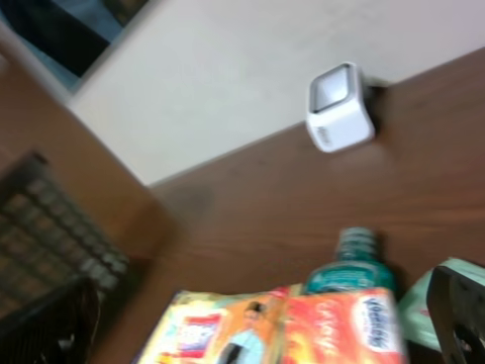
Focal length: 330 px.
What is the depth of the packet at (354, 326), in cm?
21.1
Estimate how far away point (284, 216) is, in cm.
46.6
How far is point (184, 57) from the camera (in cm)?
69.9
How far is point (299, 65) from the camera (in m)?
0.606
